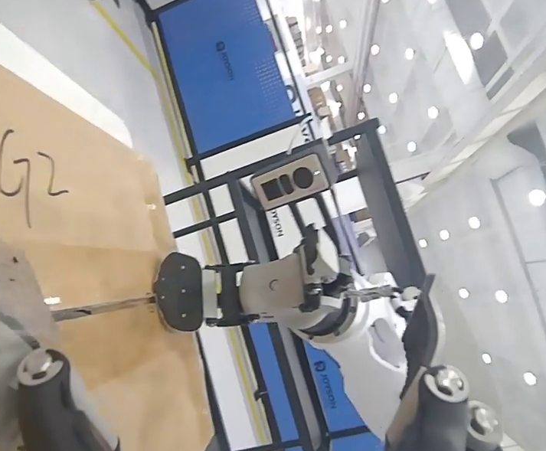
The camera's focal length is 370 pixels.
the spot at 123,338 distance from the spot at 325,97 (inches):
214
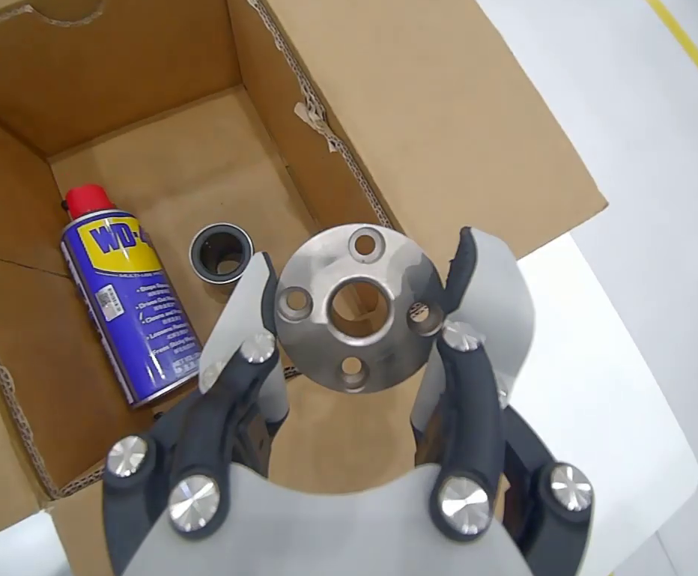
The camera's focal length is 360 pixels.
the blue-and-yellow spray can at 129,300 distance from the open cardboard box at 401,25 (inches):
11
